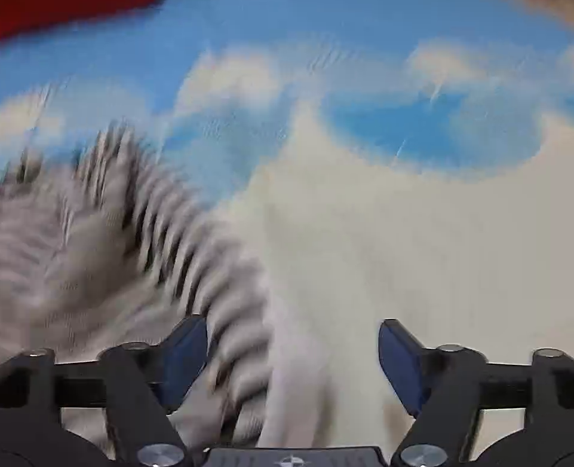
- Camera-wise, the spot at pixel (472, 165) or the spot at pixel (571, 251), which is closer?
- the spot at pixel (571, 251)
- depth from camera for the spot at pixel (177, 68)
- 53.7 cm
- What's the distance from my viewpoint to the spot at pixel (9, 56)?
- 64.6 cm
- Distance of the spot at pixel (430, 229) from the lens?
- 31.2 cm
